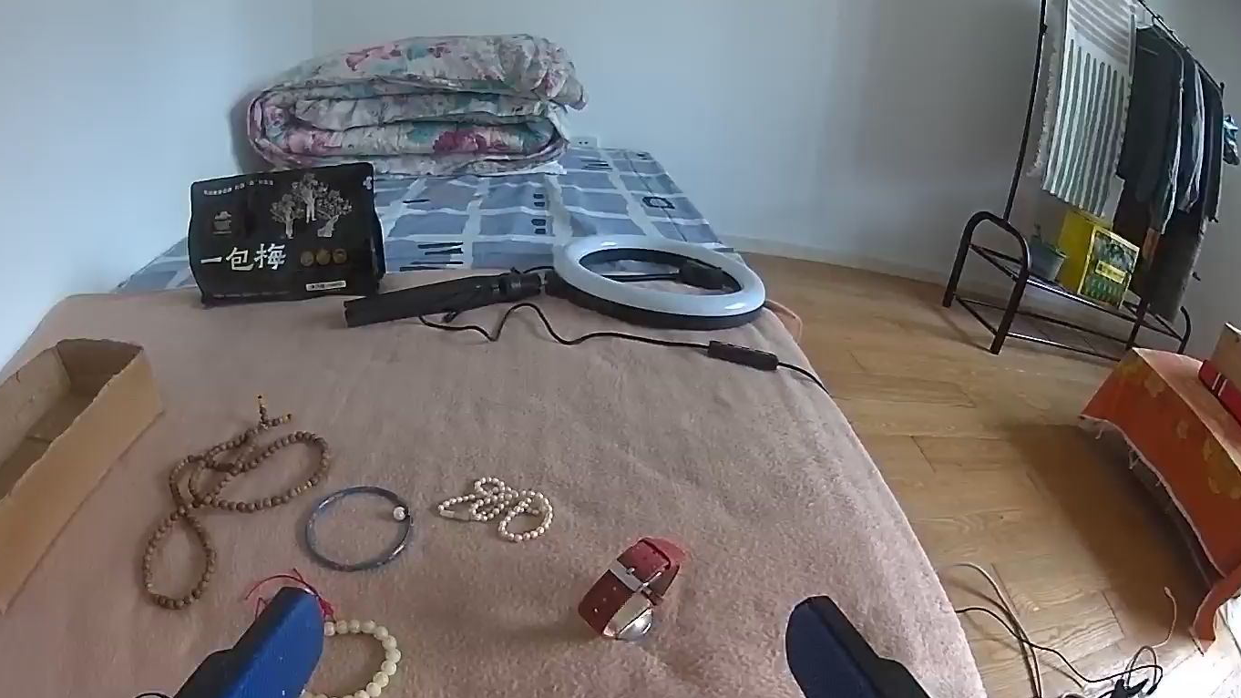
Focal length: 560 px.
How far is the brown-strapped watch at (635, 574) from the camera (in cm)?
27.7
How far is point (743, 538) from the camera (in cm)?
34.0
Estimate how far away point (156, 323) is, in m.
0.550
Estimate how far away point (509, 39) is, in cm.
97.3
